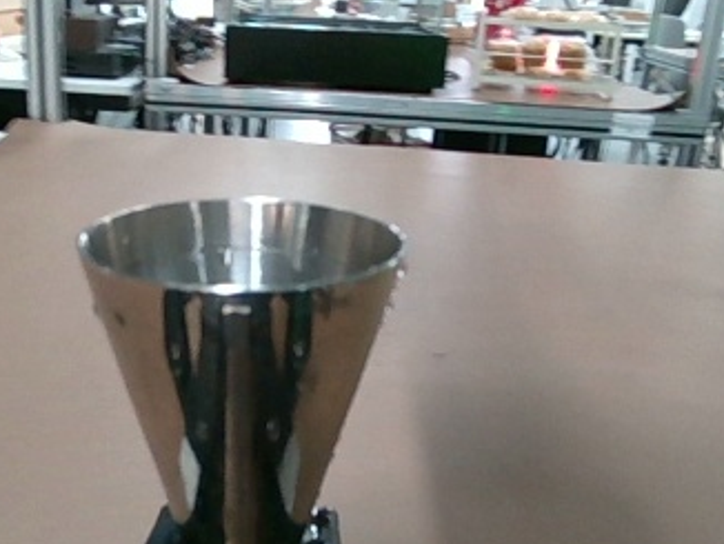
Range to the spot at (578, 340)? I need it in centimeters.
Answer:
61.7 centimeters.
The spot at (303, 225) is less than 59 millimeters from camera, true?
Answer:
No.
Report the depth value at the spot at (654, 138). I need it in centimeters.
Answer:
186.3 centimeters.
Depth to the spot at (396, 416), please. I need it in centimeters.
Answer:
49.1 centimeters.
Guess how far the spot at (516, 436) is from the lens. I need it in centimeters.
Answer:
48.0 centimeters.
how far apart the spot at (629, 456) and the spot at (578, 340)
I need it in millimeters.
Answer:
156 millimeters.
